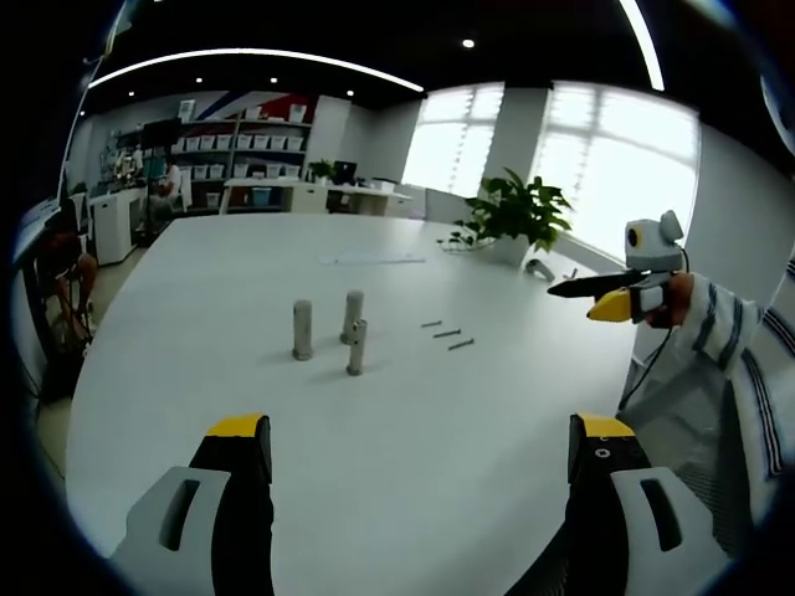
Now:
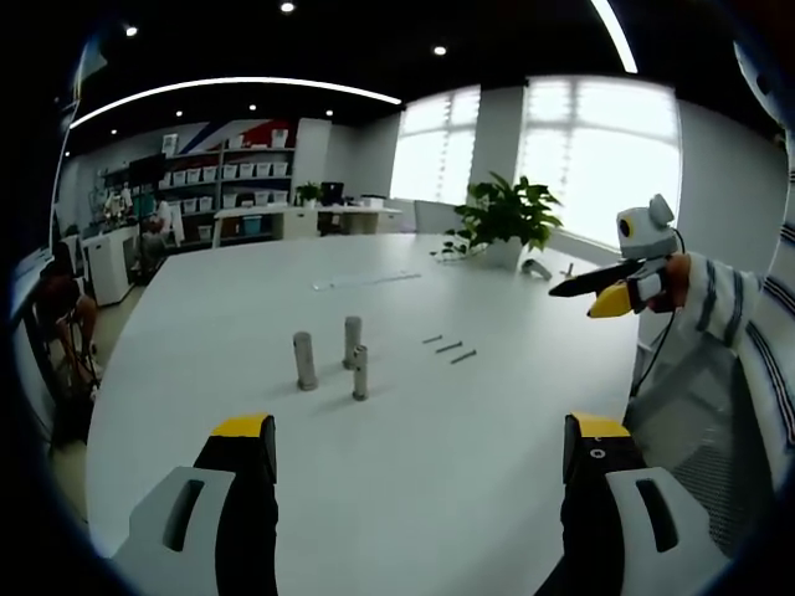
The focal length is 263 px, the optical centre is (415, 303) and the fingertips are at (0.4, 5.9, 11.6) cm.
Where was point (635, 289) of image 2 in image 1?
[637, 298]
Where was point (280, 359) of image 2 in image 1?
[277, 327]
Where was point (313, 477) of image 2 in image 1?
[301, 449]
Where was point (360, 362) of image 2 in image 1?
[358, 336]
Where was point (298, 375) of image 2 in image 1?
[294, 344]
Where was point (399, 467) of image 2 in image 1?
[389, 446]
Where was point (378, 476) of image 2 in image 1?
[367, 453]
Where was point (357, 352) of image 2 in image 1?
[356, 325]
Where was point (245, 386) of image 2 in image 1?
[239, 352]
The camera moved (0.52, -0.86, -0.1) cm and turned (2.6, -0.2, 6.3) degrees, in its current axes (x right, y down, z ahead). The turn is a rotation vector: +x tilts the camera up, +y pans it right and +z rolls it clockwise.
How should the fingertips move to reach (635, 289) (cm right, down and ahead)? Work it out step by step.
Match in image 1: (637, 298)
Lens distortion: too large to triangulate
Estimated depth ~ 17.6 cm
Right of the camera ~ 19.9 cm
Down from the camera ~ -1.2 cm
From the fingertips = (right, down, depth) - fingertips = (19.9, -1.2, 17.6) - (0.4, 5.9, 11.6) = (19.5, -7.1, 6.0) cm
Is that point where the fingertips would close? no
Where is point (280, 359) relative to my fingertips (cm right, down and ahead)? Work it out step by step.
Match in image 1: (277, 327)
Lens distortion: too large to triangulate
Estimated depth ~ 30.3 cm
Right of the camera ~ -17.5 cm
Down from the camera ~ 7.2 cm
From the fingertips = (right, down, depth) - fingertips = (-17.5, 7.2, 30.3) - (0.4, 5.9, 11.6) = (-17.9, 1.3, 18.7) cm
Is that point where the fingertips would close? no
